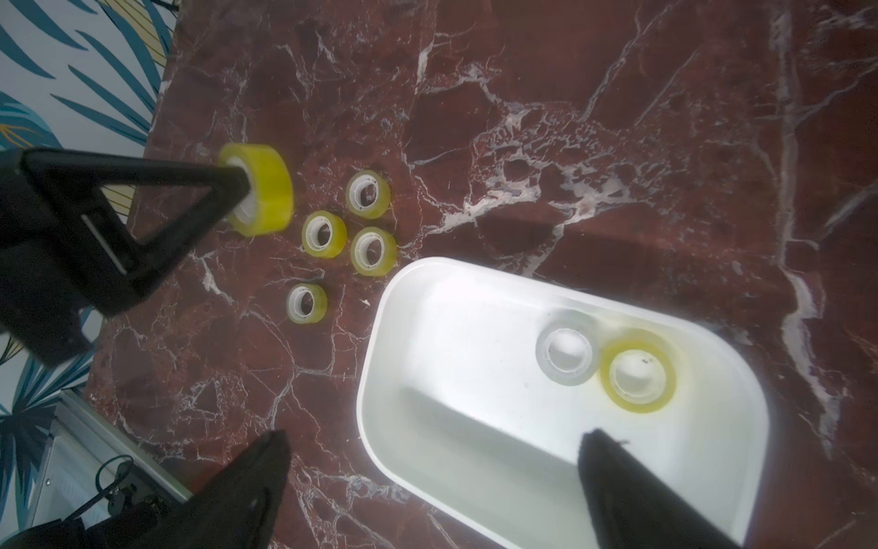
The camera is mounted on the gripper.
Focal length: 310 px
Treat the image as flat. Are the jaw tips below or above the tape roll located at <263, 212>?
below

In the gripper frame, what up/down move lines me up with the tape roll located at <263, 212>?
38 mm up

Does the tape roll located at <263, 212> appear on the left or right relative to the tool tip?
left

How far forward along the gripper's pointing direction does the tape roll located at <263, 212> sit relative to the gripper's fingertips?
roughly 104 mm

